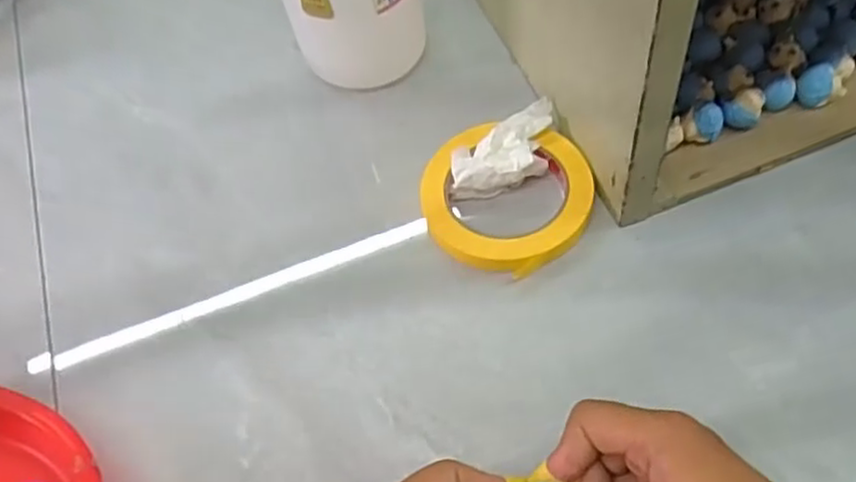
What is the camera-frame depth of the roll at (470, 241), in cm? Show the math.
Edges: (419, 197), (594, 197)
True size parallel to the image plane ≈ 11.4 cm
Size in the image = 594 - 419 = 175 px
Focal length ≈ 720 px
Distance from the camera = focal length * true size / size in the image = 720 * 11.4 / 175 = 46.9 cm
